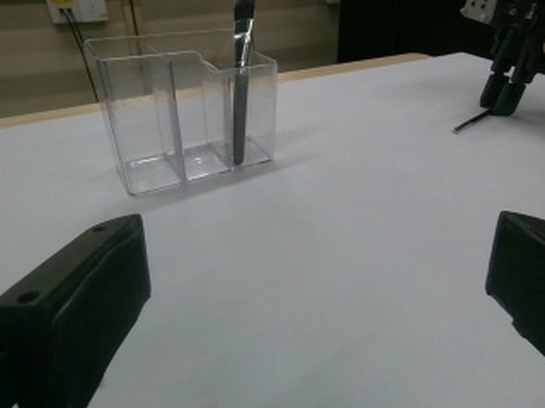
Q: Judging from the image, how far is point (x=186, y=45) from point (x=184, y=274), in m? Digits only.
A: 0.188
Q: How far is point (x=348, y=385) from me, looking through this camera, in m? Digits only.
A: 0.165
Q: For this photo, is point (x=184, y=274) or point (x=186, y=45) closer to the camera?
A: point (x=184, y=274)
Q: Distance, point (x=539, y=208) to point (x=157, y=293), in m? Digits only.
A: 0.284
